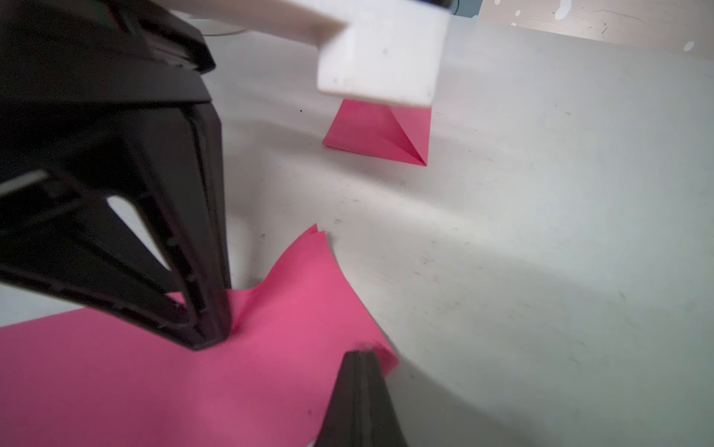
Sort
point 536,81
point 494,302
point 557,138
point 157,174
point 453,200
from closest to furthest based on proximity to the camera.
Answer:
point 157,174 < point 494,302 < point 453,200 < point 557,138 < point 536,81

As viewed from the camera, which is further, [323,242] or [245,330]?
[323,242]

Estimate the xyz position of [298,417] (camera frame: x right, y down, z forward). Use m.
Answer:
(-0.022, 0.066, 0.090)

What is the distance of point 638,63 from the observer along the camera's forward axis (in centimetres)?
29.8

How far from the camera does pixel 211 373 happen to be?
97 mm

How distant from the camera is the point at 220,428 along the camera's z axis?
87mm

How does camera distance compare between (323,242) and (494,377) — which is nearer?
(494,377)

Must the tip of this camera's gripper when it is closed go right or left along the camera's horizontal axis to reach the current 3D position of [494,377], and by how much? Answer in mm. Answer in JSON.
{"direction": "right", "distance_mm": 54}

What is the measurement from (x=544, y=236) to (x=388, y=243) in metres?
0.09

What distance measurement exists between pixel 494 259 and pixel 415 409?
3.07 inches

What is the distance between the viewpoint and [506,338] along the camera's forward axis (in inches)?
4.28

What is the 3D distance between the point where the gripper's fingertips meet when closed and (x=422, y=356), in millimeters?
27

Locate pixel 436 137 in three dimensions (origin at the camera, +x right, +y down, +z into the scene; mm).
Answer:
(61, -60, 193)

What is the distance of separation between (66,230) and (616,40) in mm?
602

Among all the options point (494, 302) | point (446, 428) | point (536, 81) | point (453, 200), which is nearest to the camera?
point (446, 428)

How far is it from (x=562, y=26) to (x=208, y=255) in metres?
0.55

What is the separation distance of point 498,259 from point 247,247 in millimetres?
131

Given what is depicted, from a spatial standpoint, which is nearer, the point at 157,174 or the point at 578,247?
the point at 157,174

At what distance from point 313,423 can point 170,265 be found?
69 mm

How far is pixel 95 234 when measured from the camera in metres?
0.08

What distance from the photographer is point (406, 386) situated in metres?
0.10

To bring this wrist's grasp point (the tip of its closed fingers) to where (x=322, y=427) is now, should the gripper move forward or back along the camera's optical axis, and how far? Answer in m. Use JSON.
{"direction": "back", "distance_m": 0.034}

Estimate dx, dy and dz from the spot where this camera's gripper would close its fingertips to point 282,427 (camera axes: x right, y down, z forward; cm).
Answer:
(-2.7, 1.7, -0.7)

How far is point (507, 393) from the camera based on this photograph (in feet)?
0.32

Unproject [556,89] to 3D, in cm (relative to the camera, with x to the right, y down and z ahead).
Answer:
(19.7, -12.2, 24.9)

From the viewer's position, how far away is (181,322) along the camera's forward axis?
90mm

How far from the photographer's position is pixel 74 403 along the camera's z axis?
0.09 meters
